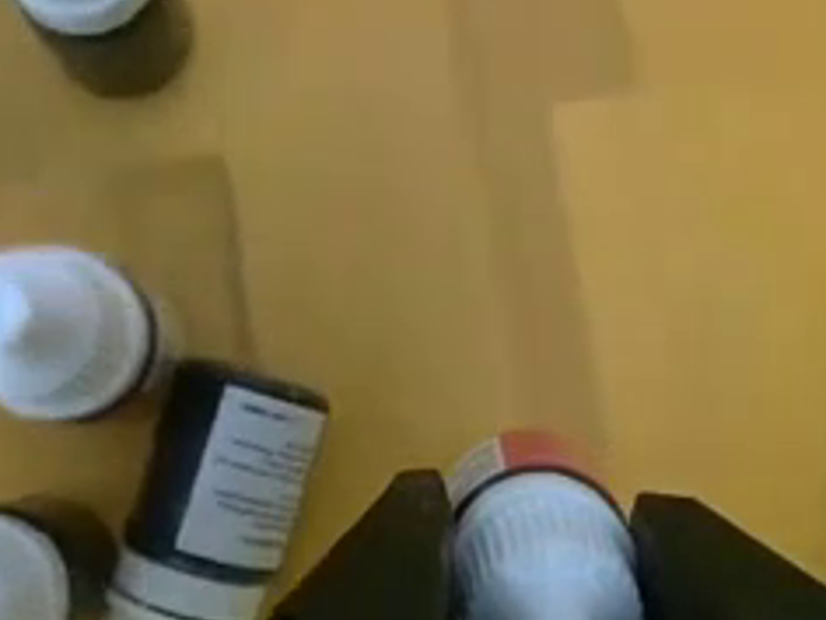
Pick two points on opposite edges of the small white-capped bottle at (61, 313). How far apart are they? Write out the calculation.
Actual size ~ 1.8 cm
Edge pixels: (61, 246), (61, 418)
Apparent size = 418 - 246 = 172 px
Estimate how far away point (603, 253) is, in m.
0.155
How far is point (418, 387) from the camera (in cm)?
15.1
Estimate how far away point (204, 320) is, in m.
0.149
